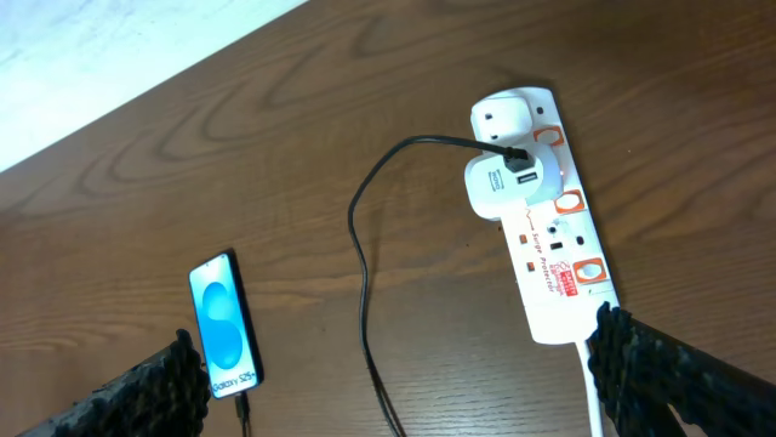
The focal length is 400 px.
> Should the hand be moved left or right to match up with the phone near (230, 347)? Reply in plain English.
In this image, the phone near (230, 347) sits on the gripper's left.
> if the hand moves 60 cm straight ahead, does it still fall short of the phone near (230, 347)
Reply YES or NO.
NO
